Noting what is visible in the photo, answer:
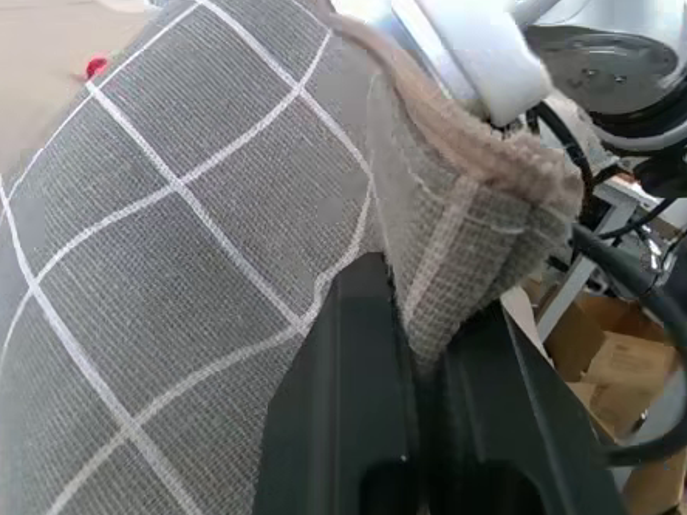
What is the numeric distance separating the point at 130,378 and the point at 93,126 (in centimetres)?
7.1

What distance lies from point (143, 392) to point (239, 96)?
0.067m

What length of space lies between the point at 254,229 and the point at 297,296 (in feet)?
0.061

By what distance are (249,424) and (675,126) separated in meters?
0.295

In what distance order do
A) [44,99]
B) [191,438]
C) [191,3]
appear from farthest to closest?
1. [44,99]
2. [191,3]
3. [191,438]

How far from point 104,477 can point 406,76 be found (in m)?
0.077

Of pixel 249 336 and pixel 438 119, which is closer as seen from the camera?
pixel 438 119

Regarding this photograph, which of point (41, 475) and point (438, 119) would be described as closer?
point (438, 119)

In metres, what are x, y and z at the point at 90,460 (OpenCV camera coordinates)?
(-0.041, 0.033, 0.101)

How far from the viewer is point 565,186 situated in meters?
0.061

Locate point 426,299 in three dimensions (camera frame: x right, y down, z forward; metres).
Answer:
(0.009, 0.004, 0.066)

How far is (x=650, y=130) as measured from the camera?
30.9 centimetres

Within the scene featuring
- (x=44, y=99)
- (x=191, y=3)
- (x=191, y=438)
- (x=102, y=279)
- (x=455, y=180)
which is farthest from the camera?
(x=44, y=99)

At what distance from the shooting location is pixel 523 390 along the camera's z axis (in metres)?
0.061

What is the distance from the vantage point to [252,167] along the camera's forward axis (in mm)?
125

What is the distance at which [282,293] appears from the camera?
109mm

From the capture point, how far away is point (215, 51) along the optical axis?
14.3 cm

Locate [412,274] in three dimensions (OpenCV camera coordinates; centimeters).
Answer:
(0.8, 0.2, 6.7)

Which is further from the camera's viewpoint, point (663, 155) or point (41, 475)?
point (663, 155)

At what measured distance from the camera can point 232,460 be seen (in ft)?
0.302

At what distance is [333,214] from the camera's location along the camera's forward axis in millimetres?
112

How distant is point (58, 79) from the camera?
1.170 ft
